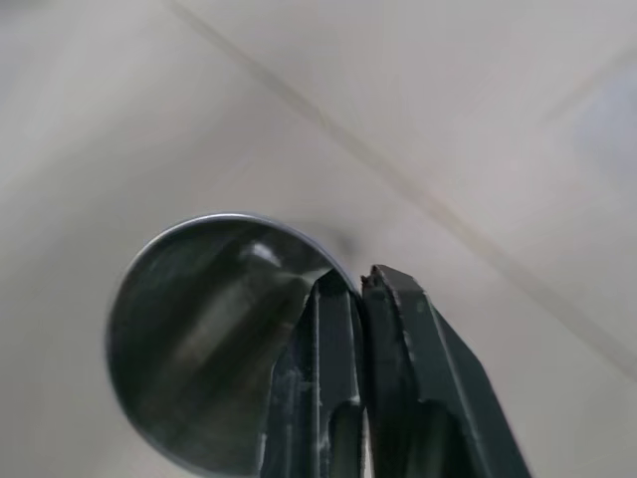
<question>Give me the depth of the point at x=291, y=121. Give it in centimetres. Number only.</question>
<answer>18.0</answer>
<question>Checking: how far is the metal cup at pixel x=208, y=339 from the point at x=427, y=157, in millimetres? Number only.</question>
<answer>119</answer>
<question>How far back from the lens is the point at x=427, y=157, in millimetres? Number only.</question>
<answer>171</answer>
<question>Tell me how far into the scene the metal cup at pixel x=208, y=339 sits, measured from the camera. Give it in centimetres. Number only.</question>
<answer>10.7</answer>
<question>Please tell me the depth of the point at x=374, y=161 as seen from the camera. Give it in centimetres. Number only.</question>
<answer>17.2</answer>
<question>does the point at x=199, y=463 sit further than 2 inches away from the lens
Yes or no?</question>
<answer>yes</answer>
